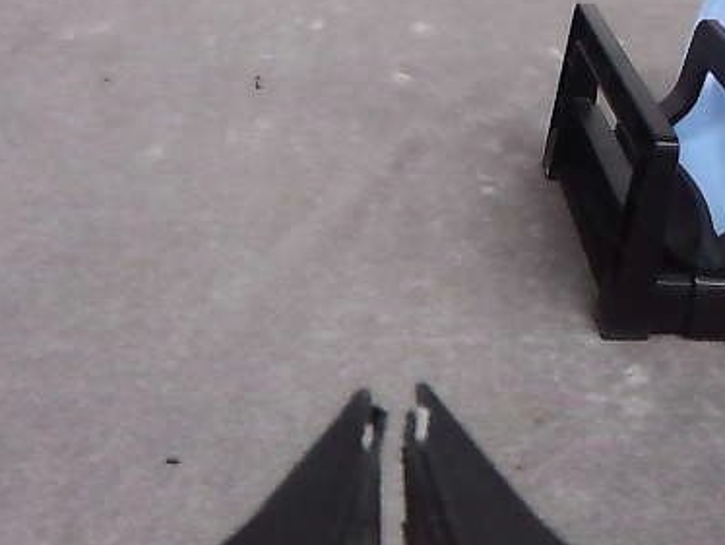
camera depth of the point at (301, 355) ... 11.7 inches
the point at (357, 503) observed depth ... 3.7 inches
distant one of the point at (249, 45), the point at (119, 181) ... the point at (249, 45)
